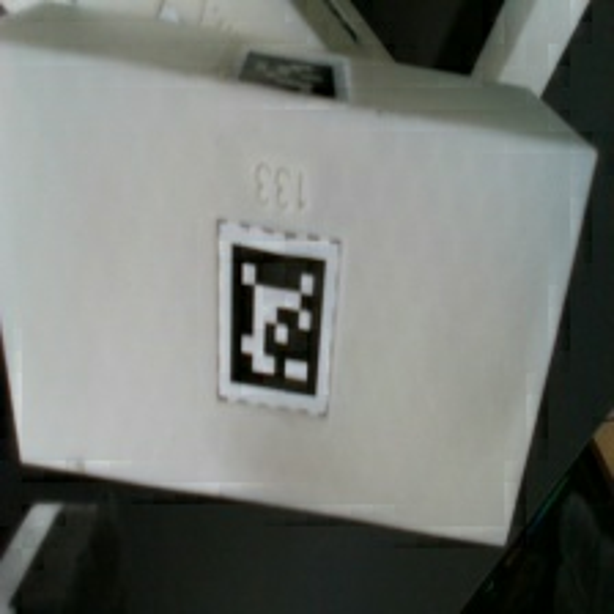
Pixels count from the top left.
how far away is pixel column 500, row 176 from pixel column 439, row 185
Report lengths in cm.
1.2

Along the viewing direction, how far away is pixel column 97, row 152? Report lengths in cm.
8.4

please estimate depth for pixel column 250, row 283
Report lengths in cm.
9.1

How far from the camera would you say pixel column 242, row 357 is? Report lengths in cm.
9.6

What's the camera depth reading for pixel column 500, row 176? Report lengths in cm.
8.4

camera to pixel column 560, row 187 distance pls
Report lengths in cm.
8.5

Out of pixel column 404, row 31 and pixel column 439, row 185, which is closer in?
pixel column 439, row 185

